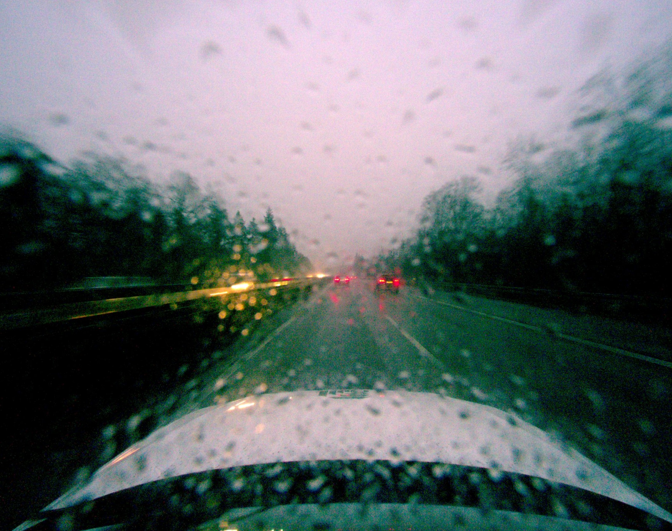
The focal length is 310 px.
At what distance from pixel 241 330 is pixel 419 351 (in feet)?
16.0

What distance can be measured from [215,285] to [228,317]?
115 cm

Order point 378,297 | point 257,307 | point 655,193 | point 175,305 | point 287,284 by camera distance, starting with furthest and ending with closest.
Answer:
1. point 655,193
2. point 378,297
3. point 287,284
4. point 257,307
5. point 175,305

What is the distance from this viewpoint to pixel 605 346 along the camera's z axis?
6244 mm

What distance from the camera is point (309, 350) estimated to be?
6323mm

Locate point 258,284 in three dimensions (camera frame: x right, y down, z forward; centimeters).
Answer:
(-373, 90, 1471)

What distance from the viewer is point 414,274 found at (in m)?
42.3

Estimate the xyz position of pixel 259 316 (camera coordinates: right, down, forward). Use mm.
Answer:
(-2756, 1822, 10974)

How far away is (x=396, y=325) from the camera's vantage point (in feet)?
30.3

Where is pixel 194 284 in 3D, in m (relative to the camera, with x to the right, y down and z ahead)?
(-3.67, 0.50, 7.99)

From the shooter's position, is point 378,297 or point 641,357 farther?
point 378,297

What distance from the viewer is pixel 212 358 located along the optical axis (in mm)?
5745

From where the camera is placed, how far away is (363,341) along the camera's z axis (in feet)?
22.5

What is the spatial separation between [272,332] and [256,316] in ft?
7.80

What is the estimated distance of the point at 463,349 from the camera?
609 centimetres

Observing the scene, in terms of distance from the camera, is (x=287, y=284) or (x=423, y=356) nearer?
(x=423, y=356)

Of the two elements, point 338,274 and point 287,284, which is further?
point 338,274

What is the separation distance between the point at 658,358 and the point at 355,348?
17.5 ft

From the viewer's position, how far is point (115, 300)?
5.52 m

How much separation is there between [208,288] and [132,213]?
44.0 metres

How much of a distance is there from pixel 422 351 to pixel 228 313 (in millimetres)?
7168

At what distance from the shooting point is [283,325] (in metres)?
9.57

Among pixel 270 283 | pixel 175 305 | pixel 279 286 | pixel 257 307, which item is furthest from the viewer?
pixel 279 286
